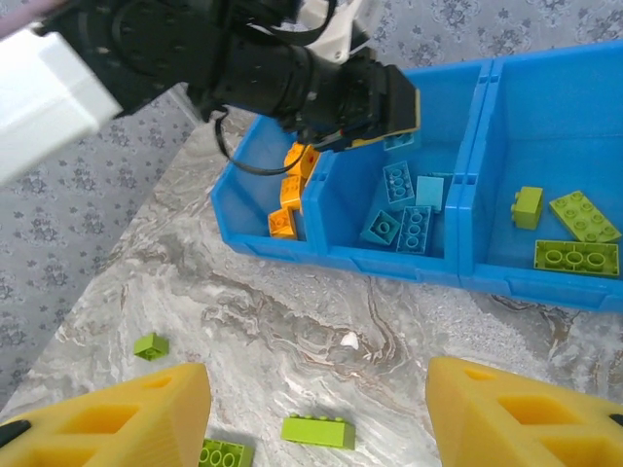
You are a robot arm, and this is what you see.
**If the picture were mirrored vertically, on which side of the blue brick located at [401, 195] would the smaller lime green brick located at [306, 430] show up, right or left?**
Left

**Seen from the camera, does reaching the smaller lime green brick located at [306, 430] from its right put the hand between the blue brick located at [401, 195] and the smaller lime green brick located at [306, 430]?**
Yes

